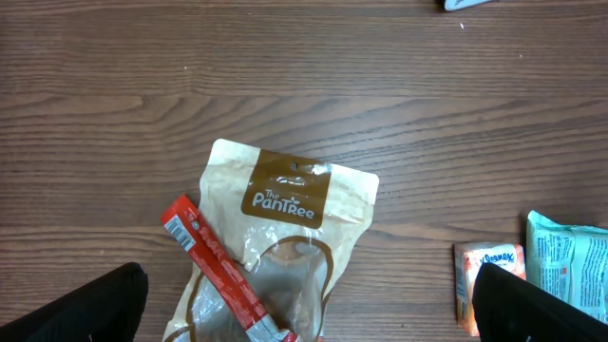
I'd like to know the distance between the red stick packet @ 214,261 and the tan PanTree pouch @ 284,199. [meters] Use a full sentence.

The 3D distance between the red stick packet @ 214,261 and the tan PanTree pouch @ 284,199 comes to 0.078 m.

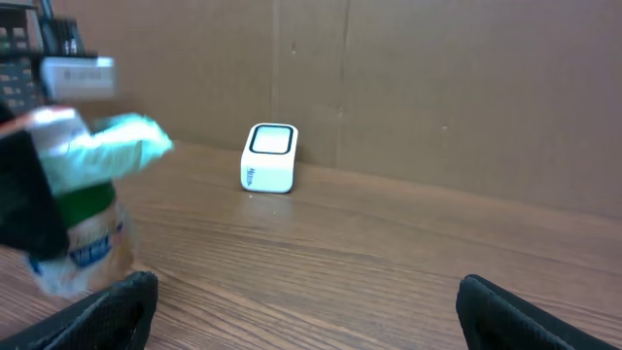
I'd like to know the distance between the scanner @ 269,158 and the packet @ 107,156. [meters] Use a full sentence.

The 3D distance between the scanner @ 269,158 and the packet @ 107,156 comes to 0.334 m.

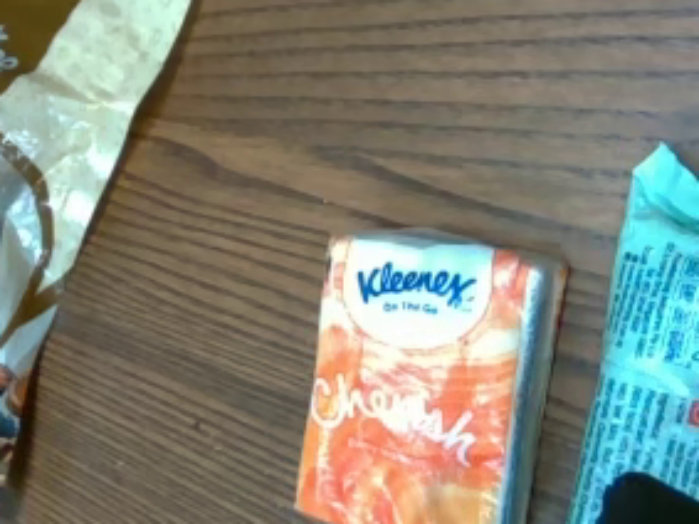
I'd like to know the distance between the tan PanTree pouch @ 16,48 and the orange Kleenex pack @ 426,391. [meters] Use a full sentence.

The 3D distance between the tan PanTree pouch @ 16,48 and the orange Kleenex pack @ 426,391 comes to 0.182 m.

